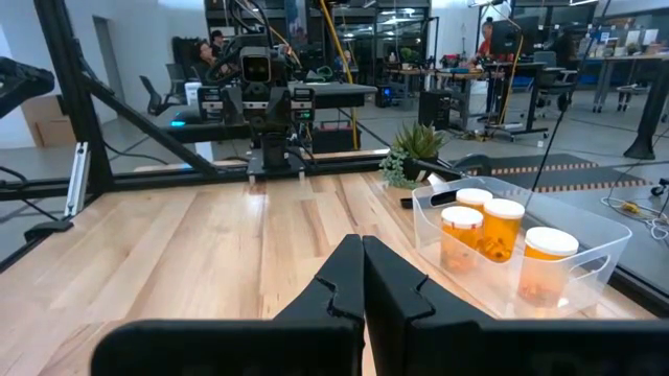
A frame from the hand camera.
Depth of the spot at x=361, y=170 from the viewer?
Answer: 0.81 m.
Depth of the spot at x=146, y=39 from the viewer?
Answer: 4.88 m.
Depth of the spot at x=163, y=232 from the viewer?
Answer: 0.54 m.
